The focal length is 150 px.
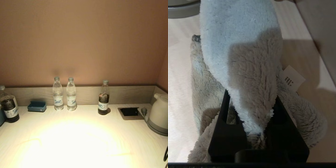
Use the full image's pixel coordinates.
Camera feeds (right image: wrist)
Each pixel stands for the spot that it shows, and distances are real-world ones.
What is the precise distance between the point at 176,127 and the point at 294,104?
0.10 meters

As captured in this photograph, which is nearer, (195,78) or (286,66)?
(195,78)

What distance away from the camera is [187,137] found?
13.1cm

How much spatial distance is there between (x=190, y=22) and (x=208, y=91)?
6.7 cm

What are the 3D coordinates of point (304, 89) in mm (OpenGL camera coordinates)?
(49, -6, -148)

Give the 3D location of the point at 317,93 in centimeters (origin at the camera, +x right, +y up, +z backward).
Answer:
(6.2, -0.9, -14.9)

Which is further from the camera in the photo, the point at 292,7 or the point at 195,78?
the point at 292,7

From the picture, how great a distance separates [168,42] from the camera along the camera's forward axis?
5.09 inches

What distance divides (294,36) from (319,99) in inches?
2.56

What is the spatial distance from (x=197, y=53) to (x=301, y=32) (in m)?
0.10

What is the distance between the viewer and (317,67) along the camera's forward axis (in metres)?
0.15

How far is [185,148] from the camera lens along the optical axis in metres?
0.13

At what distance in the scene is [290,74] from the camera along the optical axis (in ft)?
0.48

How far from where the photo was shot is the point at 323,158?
0.507 feet

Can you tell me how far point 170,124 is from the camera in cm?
12.9

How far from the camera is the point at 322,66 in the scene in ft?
0.50

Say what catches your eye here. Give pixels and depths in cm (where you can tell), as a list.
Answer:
- fluffy grey cloth [239, 46]
- white label [293, 78]: 14.6 cm

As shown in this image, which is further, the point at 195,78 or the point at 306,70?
the point at 306,70
